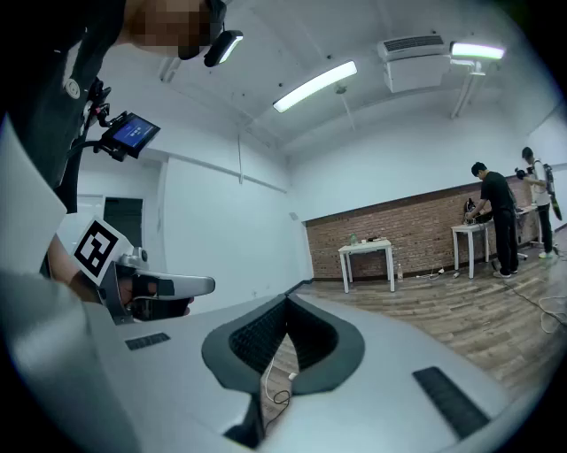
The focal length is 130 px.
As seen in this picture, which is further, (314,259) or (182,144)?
(314,259)

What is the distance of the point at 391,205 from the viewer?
6.734 feet

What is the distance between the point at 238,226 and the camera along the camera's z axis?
180.7 centimetres

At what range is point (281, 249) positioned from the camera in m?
2.478

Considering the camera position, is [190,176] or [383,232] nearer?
[190,176]

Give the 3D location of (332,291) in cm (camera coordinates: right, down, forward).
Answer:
(83.2, 111.7, 220.4)

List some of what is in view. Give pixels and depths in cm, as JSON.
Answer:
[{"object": "brick wall", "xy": [400, 233], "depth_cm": 196.6}]

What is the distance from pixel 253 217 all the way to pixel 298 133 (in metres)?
2.101

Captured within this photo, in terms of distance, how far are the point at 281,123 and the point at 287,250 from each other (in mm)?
2562

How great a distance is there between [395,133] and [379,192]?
126.8cm

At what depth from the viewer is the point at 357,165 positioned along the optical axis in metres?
2.265

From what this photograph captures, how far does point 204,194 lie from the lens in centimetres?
145.5

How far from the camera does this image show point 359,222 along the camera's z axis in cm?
239.8

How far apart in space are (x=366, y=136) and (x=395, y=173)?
0.956 meters

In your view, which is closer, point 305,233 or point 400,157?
point 400,157

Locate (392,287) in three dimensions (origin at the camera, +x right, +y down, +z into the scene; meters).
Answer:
(1.575, 0.875, 1.592)

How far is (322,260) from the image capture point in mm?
2838

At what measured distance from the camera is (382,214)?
2149mm
